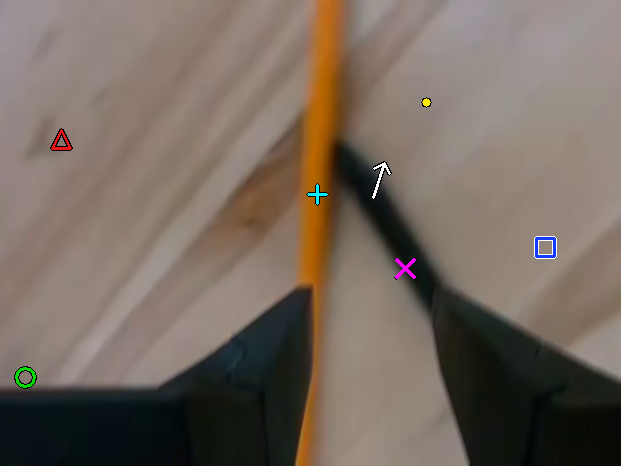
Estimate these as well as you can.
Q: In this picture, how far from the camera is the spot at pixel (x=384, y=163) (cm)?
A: 12.3 cm
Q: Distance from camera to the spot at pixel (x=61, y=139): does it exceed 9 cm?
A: yep
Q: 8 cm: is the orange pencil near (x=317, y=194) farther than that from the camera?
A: yep
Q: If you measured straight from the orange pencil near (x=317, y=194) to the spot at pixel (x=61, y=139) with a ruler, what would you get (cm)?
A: 7.5 cm
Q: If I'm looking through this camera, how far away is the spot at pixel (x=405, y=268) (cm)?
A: 13.0 cm
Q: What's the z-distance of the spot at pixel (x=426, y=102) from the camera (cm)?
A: 11.8 cm
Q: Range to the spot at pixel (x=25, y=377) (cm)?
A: 14.6 cm
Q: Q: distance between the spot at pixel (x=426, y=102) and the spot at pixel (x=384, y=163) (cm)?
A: 2.1 cm
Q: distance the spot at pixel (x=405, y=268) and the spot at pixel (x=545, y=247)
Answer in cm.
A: 4.6 cm
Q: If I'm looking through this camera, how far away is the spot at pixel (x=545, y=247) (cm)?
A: 12.9 cm
